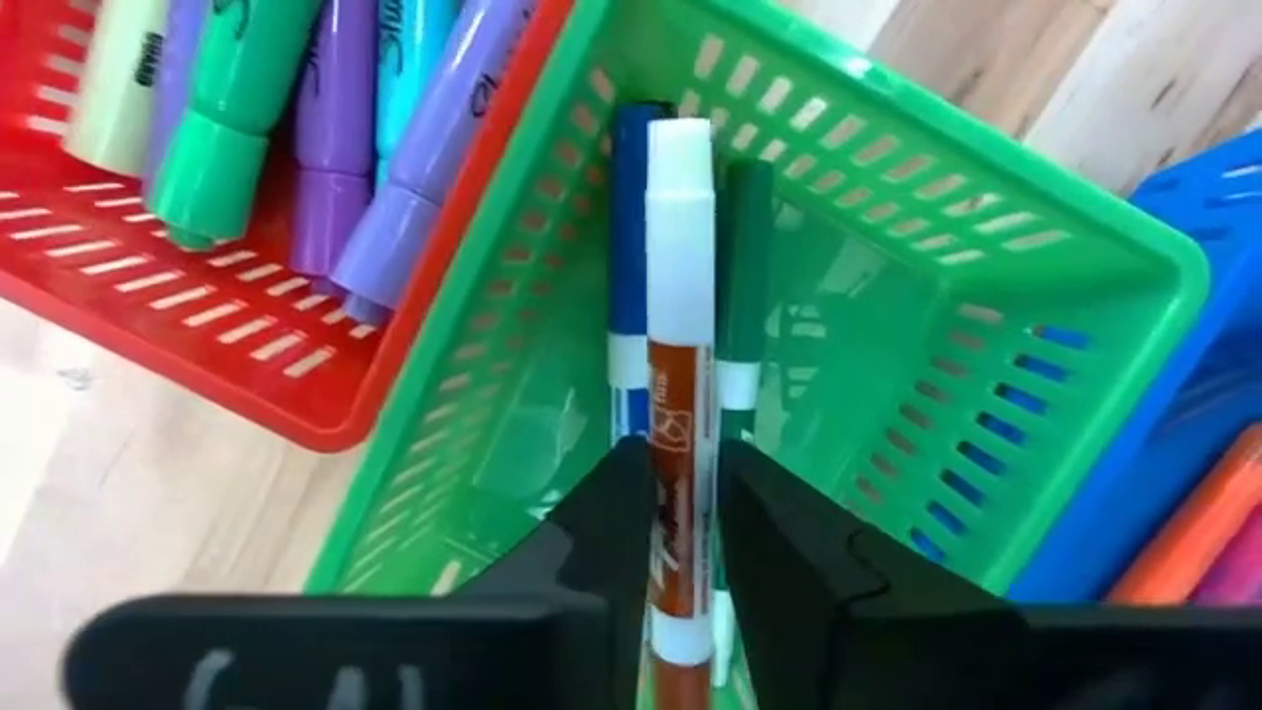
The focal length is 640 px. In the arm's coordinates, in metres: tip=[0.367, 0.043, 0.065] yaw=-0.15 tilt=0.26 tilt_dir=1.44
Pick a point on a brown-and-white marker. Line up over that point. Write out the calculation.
Brown-and-white marker: pixel (679, 375)
Where the gripper would land: (695, 473)
Error right in the image ≈ -0.004 m
Error up in the image ≈ 0.019 m
Image right, in the arm's axes = (cos(yaw), sin(yaw)) = (cos(-0.15), sin(-0.15)) = (0.989, -0.149)
Image up, in the arm's axes = (-sin(yaw), cos(yaw)) = (0.149, 0.989)
Move = error right × image right + error up × image up = -0.004 × (0.989, -0.149) + 0.019 × (0.149, 0.989) = (-0.001, 0.019) m
Target = tip + move = (0.367, 0.043) + (-0.001, 0.019) = (0.366, 0.062) m
Length of the move = √((-0.001)² + 0.019²) = 0.019 m
Lined up already (within 0.02 m)? 0.019 < 0.02, so yes
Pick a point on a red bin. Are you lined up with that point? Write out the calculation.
Red bin: pixel (119, 257)
Where the gripper would land: (695, 473)
Error right in the image ≈ -0.113 m
Error up in the image ≈ 0.040 m
Image right, in the arm's axes = (cos(yaw), sin(yaw)) = (cos(-0.15), sin(-0.15)) = (0.989, -0.149)
Image up, in the arm's axes = (-sin(yaw), cos(yaw)) = (0.149, 0.989)
Move = error right × image right + error up × image up = -0.113 × (0.989, -0.149) + 0.040 × (0.149, 0.989) = (-0.106, 0.056) m
Target = tip + move = (0.367, 0.043) + (-0.106, 0.056) = (0.261, 0.099) m
Length of the move = √((-0.106)² + 0.056²) = 0.120 m
Lined up (within 0.02 m)? 0.120 ≥ 0.02, so no
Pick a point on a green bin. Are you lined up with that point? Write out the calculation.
Green bin: pixel (1026, 257)
Where the gripper would land: (695, 473)
Error right in the image ≈ 0.066 m
Error up in the image ≈ 0.037 m
Image right, in the arm's axes = (cos(yaw), sin(yaw)) = (cos(-0.15), sin(-0.15)) = (0.989, -0.149)
Image up, in the arm's axes = (-sin(yaw), cos(yaw)) = (0.149, 0.989)
Move = error right × image right + error up × image up = 0.066 × (0.989, -0.149) + 0.037 × (0.149, 0.989) = (0.071, 0.027) m
Target = tip + move = (0.367, 0.043) + (0.071, 0.027) = (0.438, 0.070) m
Length of the move = √(0.071² + 0.027²) = 0.076 m
Lined up (within 0.02 m)? 0.076 ≥ 0.02, so no
